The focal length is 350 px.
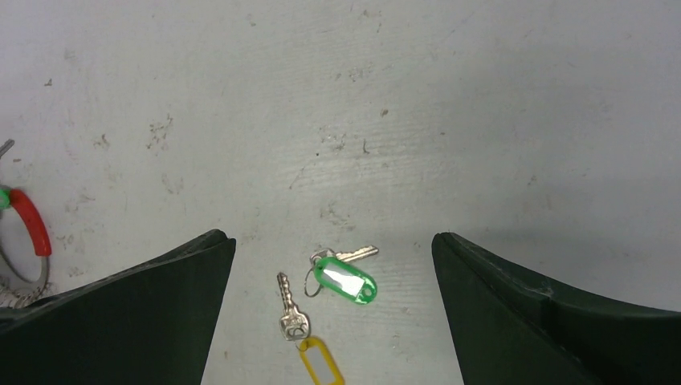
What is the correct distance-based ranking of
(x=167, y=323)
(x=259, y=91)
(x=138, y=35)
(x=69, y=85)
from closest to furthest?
(x=167, y=323) → (x=259, y=91) → (x=138, y=35) → (x=69, y=85)

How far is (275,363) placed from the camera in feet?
0.914

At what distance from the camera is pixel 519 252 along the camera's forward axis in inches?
8.80

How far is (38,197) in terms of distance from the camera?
0.359m

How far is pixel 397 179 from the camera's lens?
9.70 inches

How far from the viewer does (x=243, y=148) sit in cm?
28.4

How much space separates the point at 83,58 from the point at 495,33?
0.370 metres

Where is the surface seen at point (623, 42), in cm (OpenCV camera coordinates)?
(16.9, -8.8, 20.4)

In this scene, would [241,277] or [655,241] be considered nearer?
[655,241]

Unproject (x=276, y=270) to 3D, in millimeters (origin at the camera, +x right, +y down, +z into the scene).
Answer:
(-49, 63, 277)

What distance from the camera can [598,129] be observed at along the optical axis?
0.686 feet

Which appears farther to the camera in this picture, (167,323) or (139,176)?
(139,176)

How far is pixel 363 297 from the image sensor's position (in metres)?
0.253

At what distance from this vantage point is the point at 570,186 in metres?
0.214

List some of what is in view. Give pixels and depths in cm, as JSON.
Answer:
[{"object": "loose green key", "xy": [344, 277], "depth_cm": 25.5}]

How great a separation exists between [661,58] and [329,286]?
250 mm

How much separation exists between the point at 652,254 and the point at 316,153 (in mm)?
221

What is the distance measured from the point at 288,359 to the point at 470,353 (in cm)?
20.6
